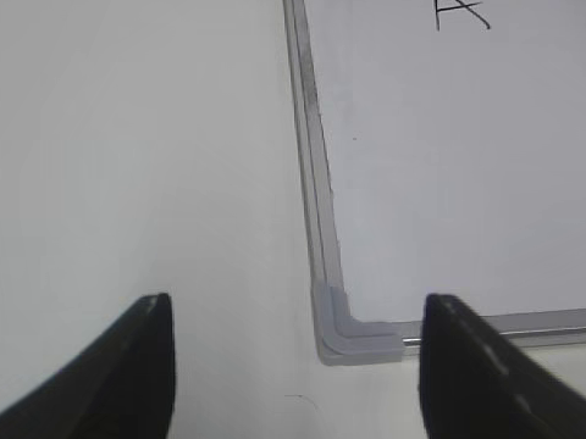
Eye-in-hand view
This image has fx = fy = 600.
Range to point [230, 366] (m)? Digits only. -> 0.357
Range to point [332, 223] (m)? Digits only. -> 0.406
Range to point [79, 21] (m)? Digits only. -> 0.550
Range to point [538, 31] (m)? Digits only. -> 0.503
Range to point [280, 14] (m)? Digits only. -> 0.542
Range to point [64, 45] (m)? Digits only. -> 0.531
